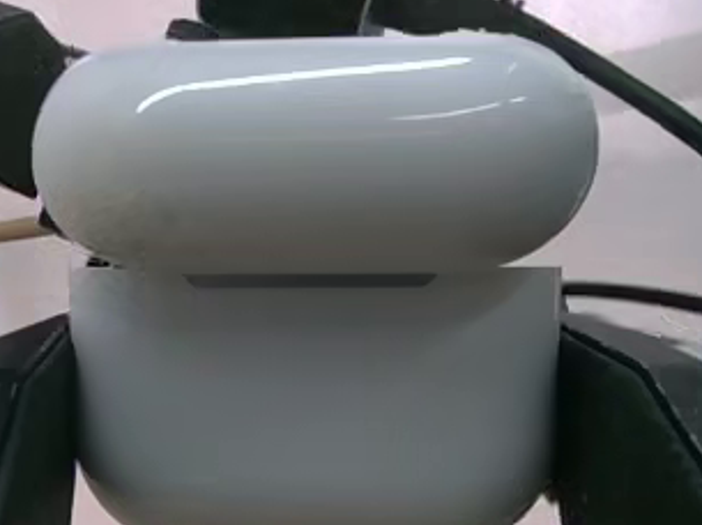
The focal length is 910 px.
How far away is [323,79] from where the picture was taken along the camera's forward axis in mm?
79

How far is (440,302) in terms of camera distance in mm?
90

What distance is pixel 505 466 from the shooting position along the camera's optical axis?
9.0cm

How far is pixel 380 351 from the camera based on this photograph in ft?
0.292

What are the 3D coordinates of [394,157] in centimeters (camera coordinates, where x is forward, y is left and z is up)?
(7.8, -0.3, 0.9)

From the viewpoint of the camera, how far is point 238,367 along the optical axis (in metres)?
0.088

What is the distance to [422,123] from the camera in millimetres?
78

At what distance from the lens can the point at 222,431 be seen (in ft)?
0.288

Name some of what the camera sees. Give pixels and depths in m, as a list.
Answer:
- case [311,367]: 0.088 m

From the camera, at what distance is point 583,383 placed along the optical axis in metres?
0.089

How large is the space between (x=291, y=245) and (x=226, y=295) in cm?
1.1

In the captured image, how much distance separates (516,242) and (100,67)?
4.0 centimetres

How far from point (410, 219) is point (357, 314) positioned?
0.043ft

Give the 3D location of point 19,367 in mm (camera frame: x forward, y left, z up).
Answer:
(79, 30, -9)
